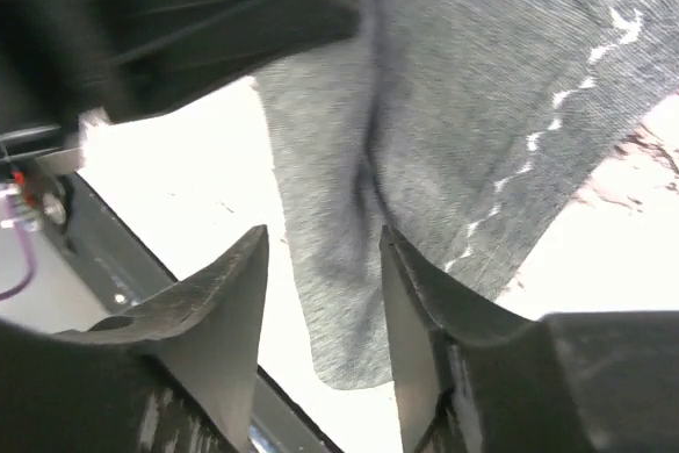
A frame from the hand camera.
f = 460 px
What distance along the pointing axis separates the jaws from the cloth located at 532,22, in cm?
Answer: 4.7 cm
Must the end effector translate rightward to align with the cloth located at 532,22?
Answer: yes
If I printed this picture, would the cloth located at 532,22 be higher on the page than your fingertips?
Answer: yes
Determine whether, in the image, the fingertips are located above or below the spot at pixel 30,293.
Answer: above
